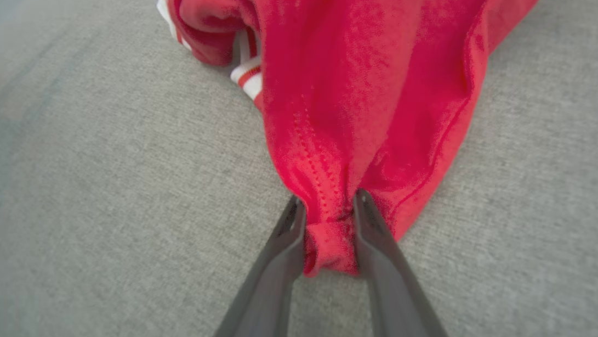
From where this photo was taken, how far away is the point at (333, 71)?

Close to 8.8cm.

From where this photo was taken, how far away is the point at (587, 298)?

Close to 6.3cm.

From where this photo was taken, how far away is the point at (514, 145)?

Close to 8.7cm.

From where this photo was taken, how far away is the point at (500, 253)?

Close to 7.4cm.

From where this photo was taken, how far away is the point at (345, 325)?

Close to 7.9cm.

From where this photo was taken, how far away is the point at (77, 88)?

Close to 18.2cm.

